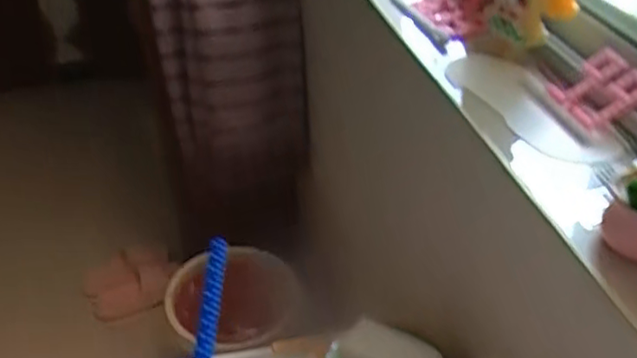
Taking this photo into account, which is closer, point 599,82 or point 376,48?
point 599,82

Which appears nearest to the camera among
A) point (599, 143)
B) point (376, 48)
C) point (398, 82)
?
point (599, 143)

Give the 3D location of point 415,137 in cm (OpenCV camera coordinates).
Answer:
(21.5, -9.1, 143.5)

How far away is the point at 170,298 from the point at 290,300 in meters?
0.246

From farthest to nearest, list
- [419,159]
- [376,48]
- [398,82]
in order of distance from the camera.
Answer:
[419,159] > [398,82] > [376,48]

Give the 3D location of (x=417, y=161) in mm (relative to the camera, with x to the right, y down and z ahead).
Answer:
(222, -39, 1456)

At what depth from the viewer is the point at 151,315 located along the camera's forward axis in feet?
5.120

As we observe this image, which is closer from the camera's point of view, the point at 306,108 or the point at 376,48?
the point at 376,48

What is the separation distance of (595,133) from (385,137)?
0.883 metres

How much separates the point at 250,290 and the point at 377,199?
0.434 metres

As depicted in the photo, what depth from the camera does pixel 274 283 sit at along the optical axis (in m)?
1.291

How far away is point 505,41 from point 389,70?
1.837 feet

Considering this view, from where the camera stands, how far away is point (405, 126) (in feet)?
4.652

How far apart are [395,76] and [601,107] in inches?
27.83

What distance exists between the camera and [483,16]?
68.6cm

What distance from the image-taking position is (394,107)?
1353 millimetres

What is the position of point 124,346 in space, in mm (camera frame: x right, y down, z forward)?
(-508, 438, 1603)

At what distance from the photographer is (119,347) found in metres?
1.610

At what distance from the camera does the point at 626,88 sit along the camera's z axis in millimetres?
557

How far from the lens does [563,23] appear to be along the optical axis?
0.606 meters

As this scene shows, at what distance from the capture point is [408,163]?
1.479 metres

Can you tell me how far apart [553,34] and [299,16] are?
56.4cm

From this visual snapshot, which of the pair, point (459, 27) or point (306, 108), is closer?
point (459, 27)
